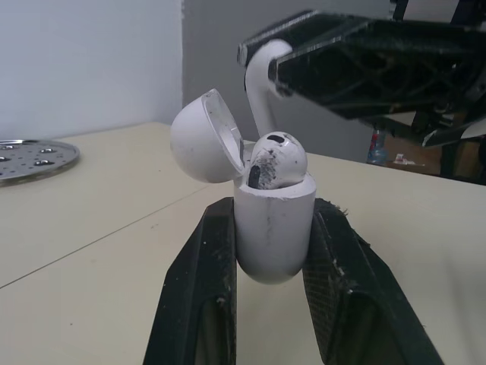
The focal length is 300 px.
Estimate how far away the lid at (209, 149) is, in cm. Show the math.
Real size: about 2.1 cm
Opposite edges: (187, 105), (225, 180)
Size in the image = sqrt((225 - 187)^2 + (180 - 105)^2) = 84 px
Depth = focal length * real size / size in the image = 300 * 2.1 / 84 = 7.5 cm
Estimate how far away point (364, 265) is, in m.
0.063
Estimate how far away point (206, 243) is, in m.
0.068
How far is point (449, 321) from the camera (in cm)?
21.3
